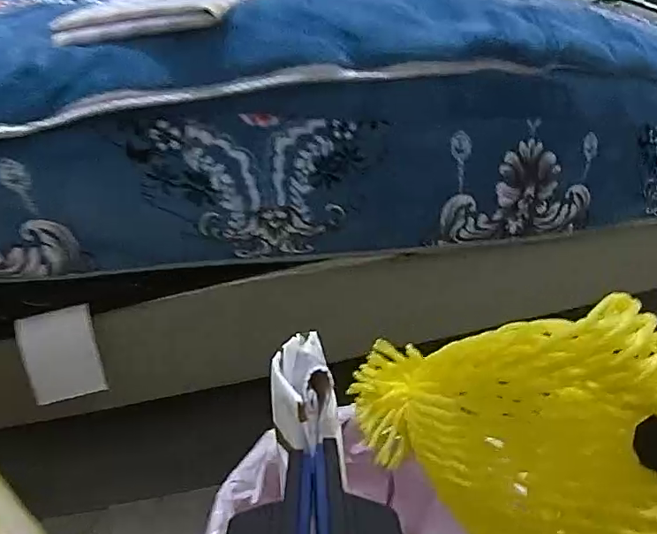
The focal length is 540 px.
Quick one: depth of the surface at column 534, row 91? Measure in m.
0.517 metres
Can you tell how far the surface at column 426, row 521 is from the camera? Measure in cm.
46.4 centimetres
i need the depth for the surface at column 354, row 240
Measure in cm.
55.0 centimetres
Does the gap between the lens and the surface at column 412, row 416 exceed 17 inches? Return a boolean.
false
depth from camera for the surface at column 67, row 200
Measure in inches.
16.5 inches
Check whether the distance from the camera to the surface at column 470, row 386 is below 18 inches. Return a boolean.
true
